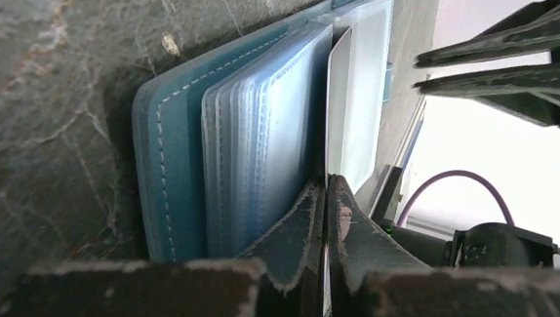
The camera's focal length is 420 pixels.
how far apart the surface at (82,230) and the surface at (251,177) 3.4 centimetres
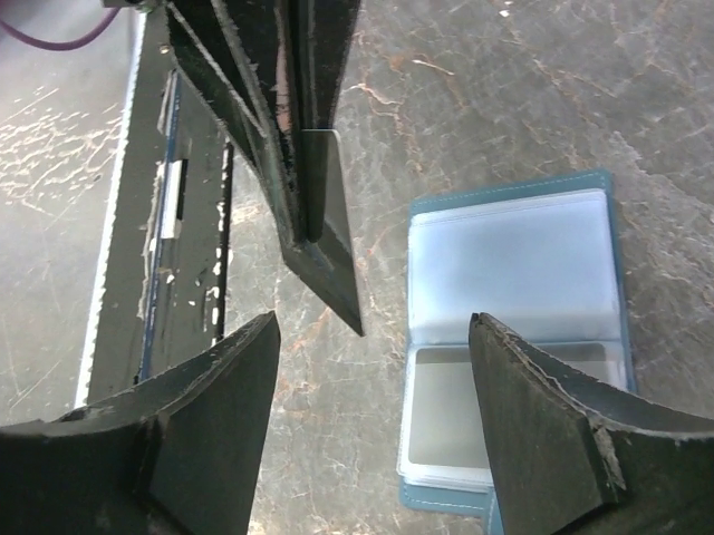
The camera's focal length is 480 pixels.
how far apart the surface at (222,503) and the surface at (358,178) 23.6 centimetres
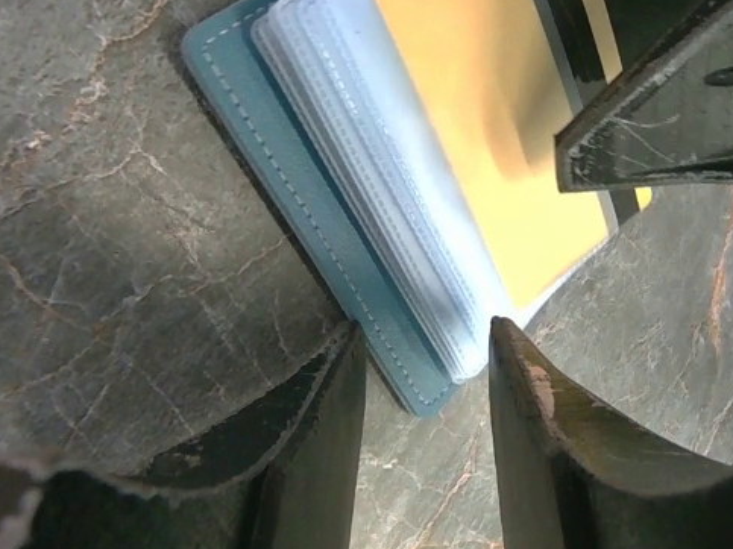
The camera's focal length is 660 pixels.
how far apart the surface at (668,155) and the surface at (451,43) 5.2 centimetres
